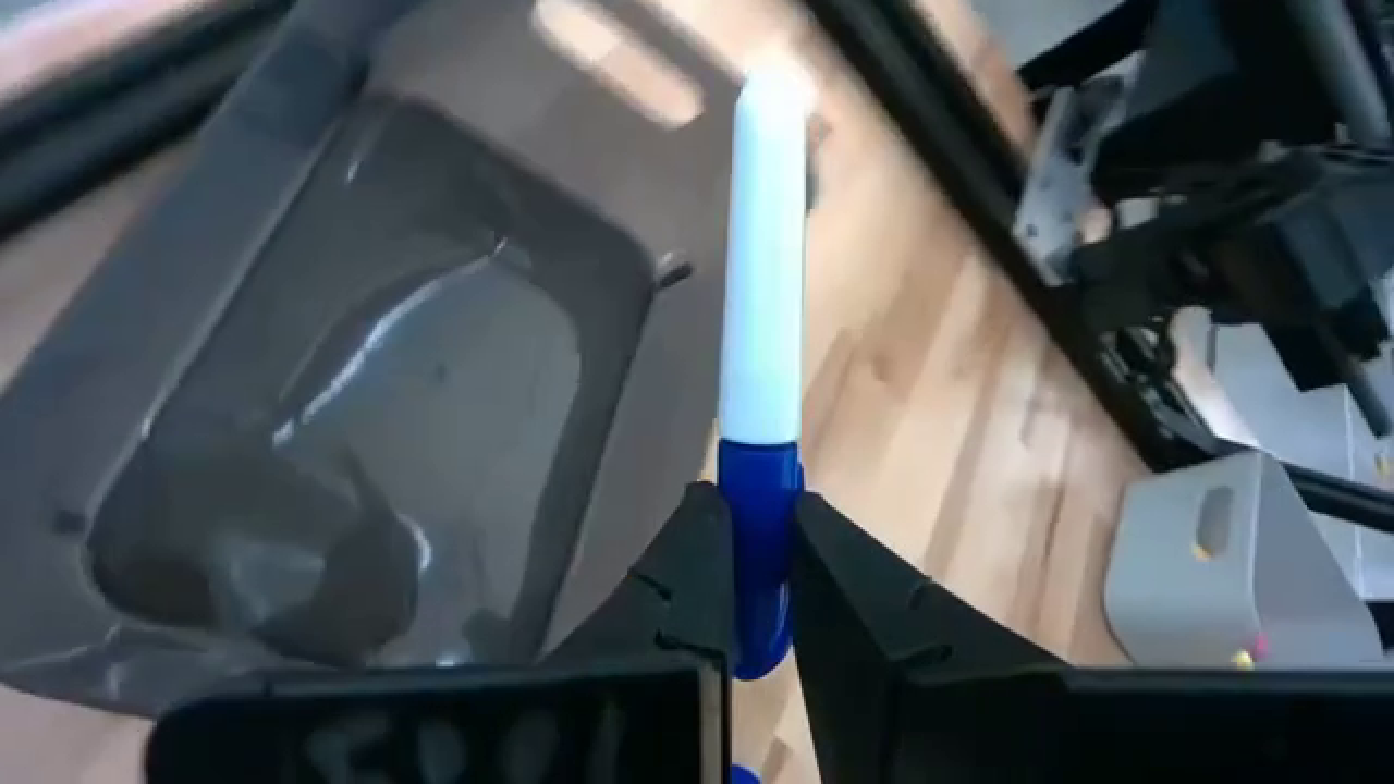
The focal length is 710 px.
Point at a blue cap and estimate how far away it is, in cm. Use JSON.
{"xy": [761, 523], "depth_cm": 9.4}
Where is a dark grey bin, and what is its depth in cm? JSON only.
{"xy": [414, 414], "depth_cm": 21.6}
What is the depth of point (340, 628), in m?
0.191
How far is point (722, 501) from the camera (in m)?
0.099
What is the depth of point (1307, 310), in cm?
37.0
